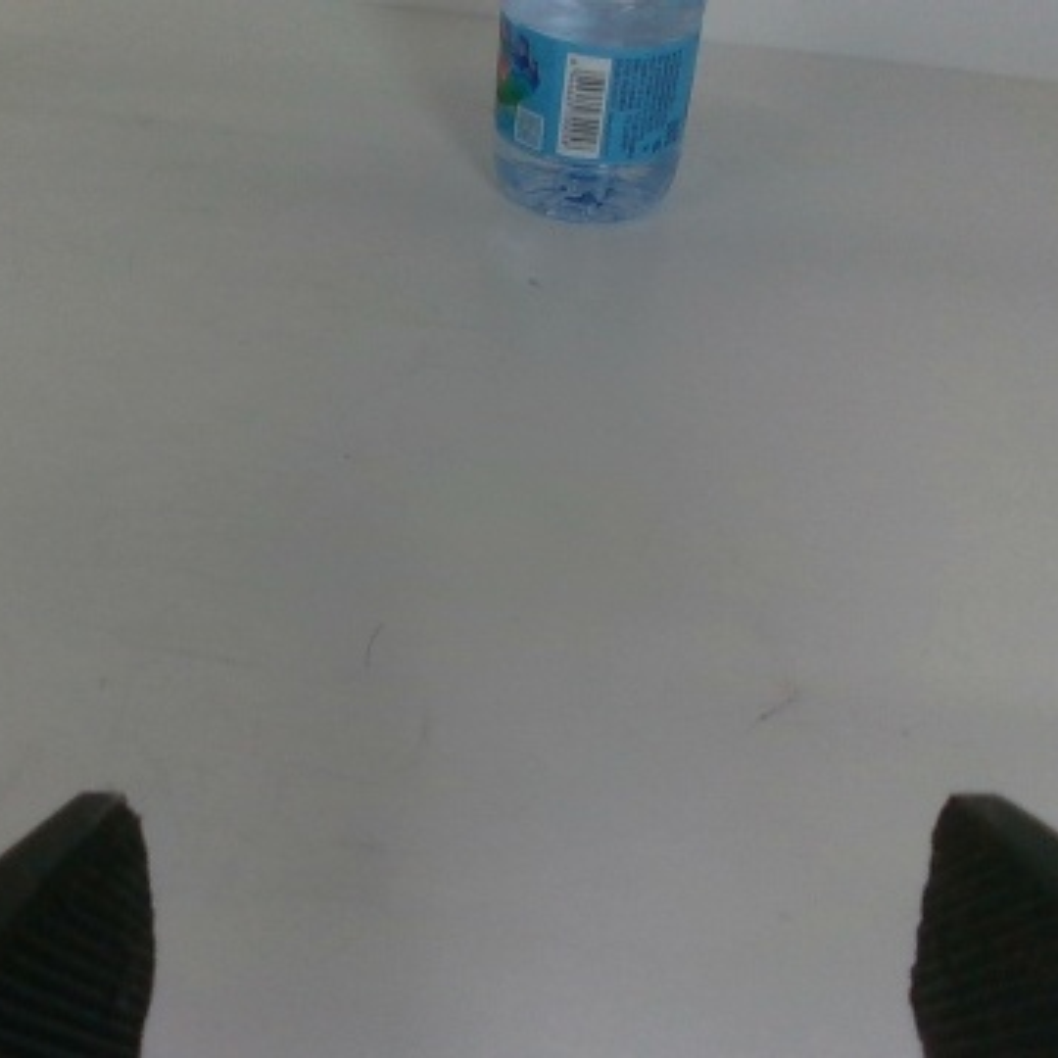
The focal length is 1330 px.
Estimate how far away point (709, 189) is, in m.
0.495
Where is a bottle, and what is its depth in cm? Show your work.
Pixel: (595, 54)
Opposite edges: (499, 106), (687, 113)
Span in the image = √((687 − 499)² + (113 − 106)²) = 188 px
True span ≈ 6.5 cm
Distance from the camera = focal length × true span / span in the image = 1330 × 6.5 / 188 = 46.0 cm
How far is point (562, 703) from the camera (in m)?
0.302
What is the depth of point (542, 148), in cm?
45.5
